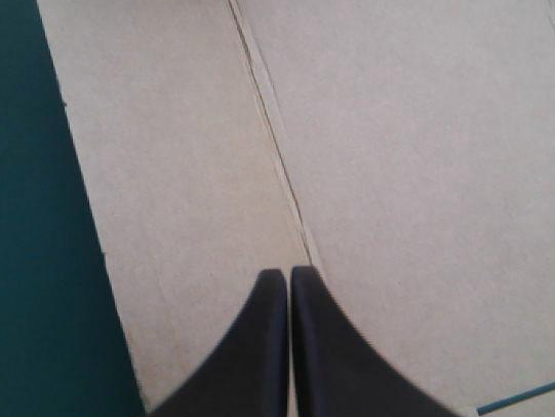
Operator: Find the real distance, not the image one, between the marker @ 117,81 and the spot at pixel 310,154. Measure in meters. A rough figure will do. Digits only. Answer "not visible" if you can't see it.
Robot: not visible
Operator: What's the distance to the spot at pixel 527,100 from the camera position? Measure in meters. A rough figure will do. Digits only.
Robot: 0.28
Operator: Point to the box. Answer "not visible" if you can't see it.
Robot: 421,136
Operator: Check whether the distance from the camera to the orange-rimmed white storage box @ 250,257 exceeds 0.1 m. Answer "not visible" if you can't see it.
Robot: not visible
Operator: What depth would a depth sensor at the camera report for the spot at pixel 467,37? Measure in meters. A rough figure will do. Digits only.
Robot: 0.28
